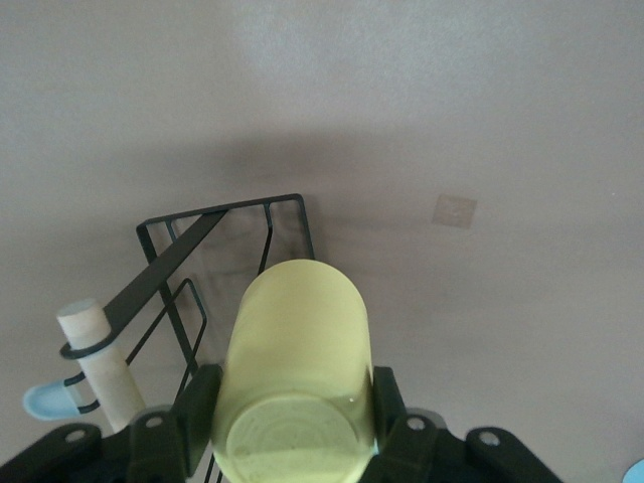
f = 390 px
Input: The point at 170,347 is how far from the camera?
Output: Measured from the camera, the point at 170,347 is 352 millimetres away.
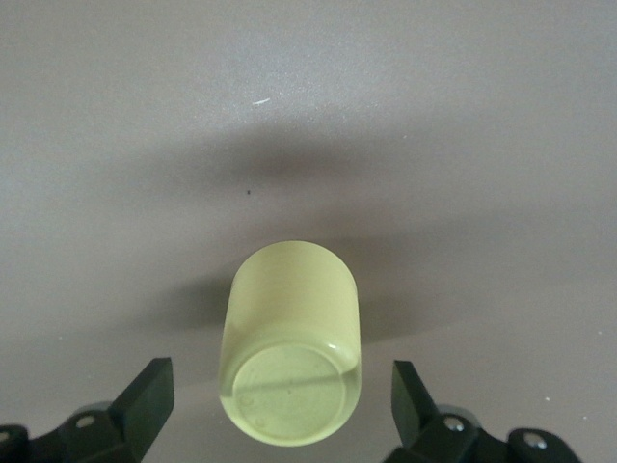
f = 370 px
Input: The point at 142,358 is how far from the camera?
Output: Measured from the camera, the point at 142,358 is 231 millimetres away.
